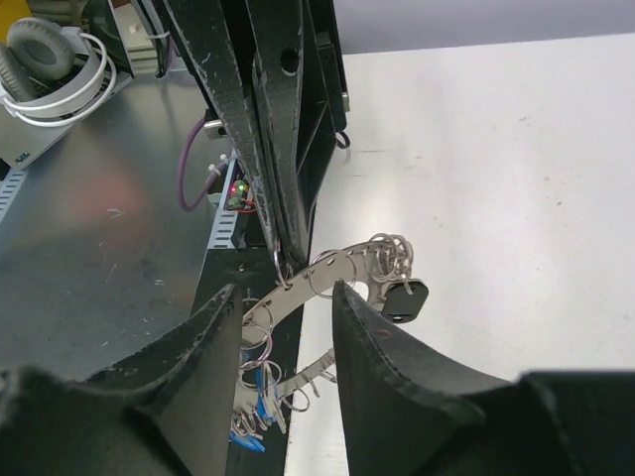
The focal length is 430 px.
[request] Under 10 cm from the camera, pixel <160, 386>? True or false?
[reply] True
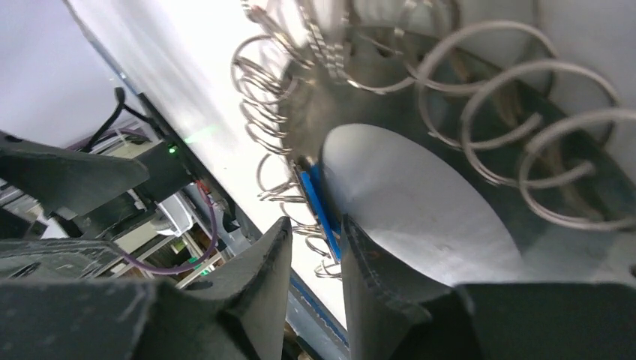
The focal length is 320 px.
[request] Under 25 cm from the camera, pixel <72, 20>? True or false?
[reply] False
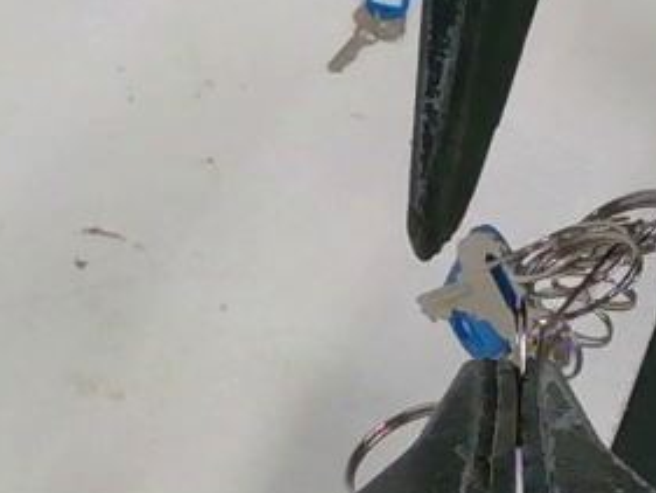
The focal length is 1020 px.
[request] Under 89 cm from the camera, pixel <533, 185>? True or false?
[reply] True
